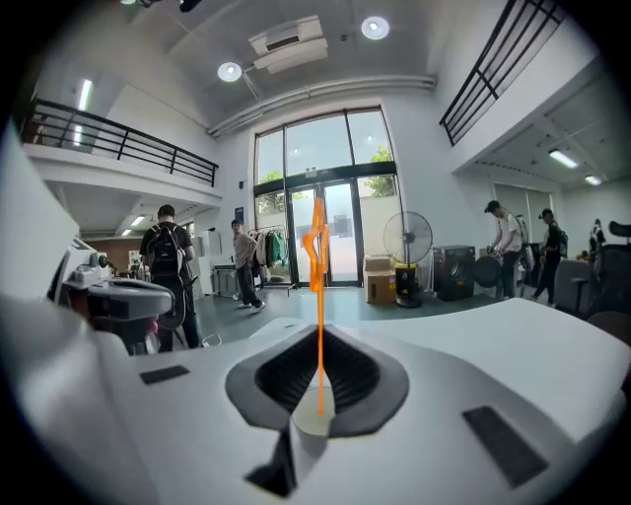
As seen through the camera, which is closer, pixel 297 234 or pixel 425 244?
pixel 425 244

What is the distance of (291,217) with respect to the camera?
361.2 cm

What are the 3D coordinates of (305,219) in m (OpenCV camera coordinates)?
(-0.371, -0.758, 3.546)

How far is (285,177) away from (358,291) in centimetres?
326.8

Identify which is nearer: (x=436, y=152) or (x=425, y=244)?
(x=425, y=244)

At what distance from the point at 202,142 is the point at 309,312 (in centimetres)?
540.0

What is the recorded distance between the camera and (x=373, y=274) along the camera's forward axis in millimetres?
2434

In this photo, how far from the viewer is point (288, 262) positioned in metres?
3.67

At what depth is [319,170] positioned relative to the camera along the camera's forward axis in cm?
331.7

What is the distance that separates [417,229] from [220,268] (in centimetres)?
422.4

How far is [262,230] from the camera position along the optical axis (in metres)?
3.79

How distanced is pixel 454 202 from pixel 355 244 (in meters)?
2.39

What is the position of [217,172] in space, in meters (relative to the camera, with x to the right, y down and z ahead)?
(-3.140, -2.399, 3.710)

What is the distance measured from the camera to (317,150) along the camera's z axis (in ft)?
11.07

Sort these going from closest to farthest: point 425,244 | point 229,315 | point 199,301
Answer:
1. point 425,244
2. point 229,315
3. point 199,301

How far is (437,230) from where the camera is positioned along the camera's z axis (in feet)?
8.60

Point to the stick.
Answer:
(319,300)

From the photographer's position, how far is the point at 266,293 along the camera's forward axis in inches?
136.85
